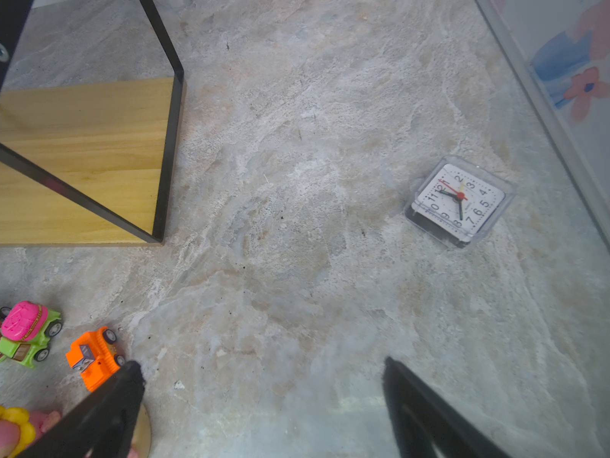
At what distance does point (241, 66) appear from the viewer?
1.024 ft

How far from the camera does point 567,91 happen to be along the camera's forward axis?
1.134ft

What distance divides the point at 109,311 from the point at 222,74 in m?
0.281

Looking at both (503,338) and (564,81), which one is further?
(564,81)

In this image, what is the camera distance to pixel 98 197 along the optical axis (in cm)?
24.1

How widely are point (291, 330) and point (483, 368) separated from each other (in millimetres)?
150

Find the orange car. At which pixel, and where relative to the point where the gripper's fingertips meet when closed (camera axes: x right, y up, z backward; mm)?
[94,357], offset (-155, -49, -92)

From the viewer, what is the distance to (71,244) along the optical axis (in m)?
0.227

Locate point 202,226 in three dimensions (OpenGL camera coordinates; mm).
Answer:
(-105, 2, -248)

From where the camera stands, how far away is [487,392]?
221 millimetres

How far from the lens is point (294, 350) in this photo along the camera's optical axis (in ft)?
0.722

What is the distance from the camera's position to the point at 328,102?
299mm

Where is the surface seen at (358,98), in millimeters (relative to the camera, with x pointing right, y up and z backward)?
(57, 137, -302)

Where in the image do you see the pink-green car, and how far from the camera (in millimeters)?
[28,333], 182 millimeters

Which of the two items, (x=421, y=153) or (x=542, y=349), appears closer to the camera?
(x=542, y=349)

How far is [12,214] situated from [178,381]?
0.251 m

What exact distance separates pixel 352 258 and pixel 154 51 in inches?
14.03

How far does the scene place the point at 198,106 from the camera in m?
0.292

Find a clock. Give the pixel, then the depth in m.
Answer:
[458, 201], 0.236 m

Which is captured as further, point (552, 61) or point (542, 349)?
point (552, 61)
